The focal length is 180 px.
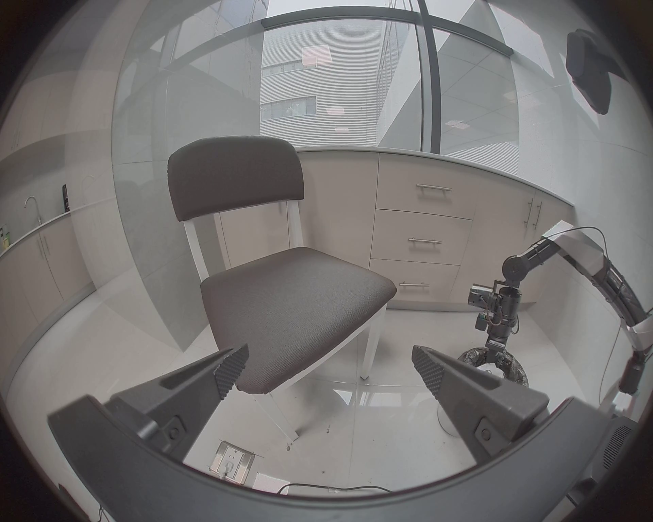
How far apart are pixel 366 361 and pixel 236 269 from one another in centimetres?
50.9

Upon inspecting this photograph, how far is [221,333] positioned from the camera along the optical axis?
264 millimetres

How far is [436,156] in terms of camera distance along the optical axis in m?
0.542

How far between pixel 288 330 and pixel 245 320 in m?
0.084

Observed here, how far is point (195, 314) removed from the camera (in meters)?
0.711

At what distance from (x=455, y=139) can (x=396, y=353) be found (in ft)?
4.366

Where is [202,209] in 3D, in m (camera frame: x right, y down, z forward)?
(-0.307, -0.128, 0.370)

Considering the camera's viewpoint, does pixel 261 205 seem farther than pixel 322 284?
Yes

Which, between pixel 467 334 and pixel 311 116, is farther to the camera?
pixel 311 116

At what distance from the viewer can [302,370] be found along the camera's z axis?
23.8 cm

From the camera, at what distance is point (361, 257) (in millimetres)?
791

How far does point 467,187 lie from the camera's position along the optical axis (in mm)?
569

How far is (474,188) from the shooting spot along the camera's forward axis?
56.4cm

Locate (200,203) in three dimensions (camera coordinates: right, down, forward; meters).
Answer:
(-0.307, -0.141, 0.361)

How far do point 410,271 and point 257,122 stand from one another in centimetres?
138.7

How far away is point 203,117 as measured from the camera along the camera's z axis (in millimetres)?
567

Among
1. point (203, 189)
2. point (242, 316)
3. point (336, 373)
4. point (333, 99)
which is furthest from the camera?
point (333, 99)

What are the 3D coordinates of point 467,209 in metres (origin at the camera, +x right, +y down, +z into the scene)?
(0.601, -0.220, 0.609)

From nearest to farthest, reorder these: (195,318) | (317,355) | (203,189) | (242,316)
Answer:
(317,355) < (242,316) < (203,189) < (195,318)

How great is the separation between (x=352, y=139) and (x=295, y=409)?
1565 mm

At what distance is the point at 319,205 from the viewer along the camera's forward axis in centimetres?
71.6

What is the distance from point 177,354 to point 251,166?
34.31 inches

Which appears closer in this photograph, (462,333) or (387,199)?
(387,199)
